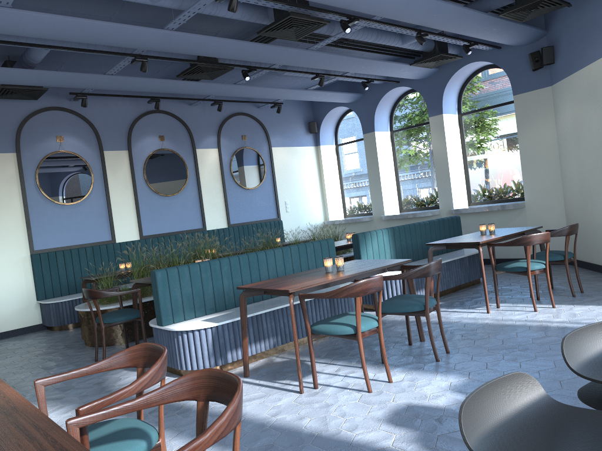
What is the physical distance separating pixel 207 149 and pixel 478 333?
6.61m

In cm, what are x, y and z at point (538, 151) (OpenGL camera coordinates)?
(364, 114, -799)

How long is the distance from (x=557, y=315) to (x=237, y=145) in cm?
692

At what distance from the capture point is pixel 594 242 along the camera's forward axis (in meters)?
6.98

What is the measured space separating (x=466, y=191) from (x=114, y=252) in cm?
625

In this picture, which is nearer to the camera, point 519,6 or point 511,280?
point 519,6

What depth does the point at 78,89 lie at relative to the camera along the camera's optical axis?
8.39 m

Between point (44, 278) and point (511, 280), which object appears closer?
point (511, 280)

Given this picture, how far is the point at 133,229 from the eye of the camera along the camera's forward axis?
29.0ft

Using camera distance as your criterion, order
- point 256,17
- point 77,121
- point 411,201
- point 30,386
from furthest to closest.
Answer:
point 411,201 > point 77,121 > point 256,17 > point 30,386

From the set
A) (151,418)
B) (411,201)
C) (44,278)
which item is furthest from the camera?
(411,201)

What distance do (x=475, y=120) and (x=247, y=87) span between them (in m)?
4.05

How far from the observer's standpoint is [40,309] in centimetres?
782

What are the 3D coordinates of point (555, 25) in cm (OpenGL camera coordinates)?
(359, 282, -734)

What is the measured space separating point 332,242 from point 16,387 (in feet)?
11.4

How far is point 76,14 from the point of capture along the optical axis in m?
6.08

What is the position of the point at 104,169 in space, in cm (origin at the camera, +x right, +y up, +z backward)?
(-323, 92, -856)

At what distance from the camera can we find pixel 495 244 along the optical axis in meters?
5.49

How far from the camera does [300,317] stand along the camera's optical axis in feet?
16.6

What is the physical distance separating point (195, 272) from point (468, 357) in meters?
2.47

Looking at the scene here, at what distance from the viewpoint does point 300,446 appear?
2.93 m

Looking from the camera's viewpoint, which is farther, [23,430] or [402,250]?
[402,250]

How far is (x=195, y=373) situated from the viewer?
1914 millimetres
